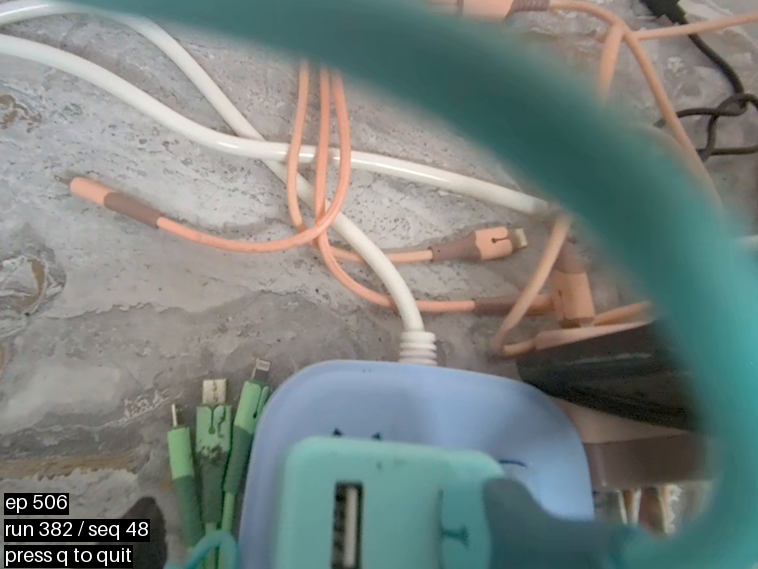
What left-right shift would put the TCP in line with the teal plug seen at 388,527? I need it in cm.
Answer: right by 1.0
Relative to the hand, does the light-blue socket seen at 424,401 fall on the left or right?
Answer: right
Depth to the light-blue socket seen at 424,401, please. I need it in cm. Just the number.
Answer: 12.4
